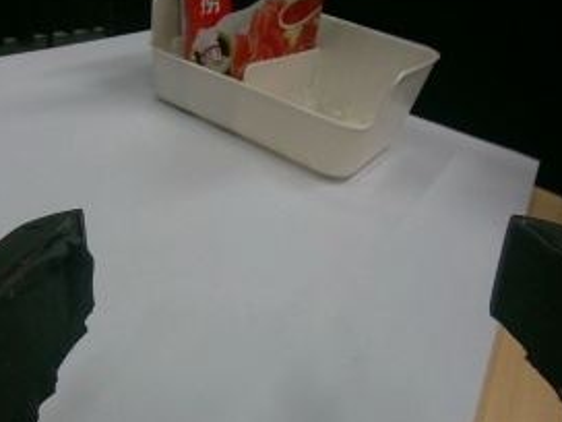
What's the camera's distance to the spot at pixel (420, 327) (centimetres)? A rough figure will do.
25 centimetres
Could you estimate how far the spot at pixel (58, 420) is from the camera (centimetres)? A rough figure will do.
17 centimetres
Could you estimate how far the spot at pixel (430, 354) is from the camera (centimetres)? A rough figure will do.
24 centimetres
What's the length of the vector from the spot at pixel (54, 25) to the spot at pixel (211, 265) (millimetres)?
2547 millimetres
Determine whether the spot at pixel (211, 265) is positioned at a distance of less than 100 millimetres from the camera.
no
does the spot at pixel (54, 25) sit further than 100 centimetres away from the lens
yes
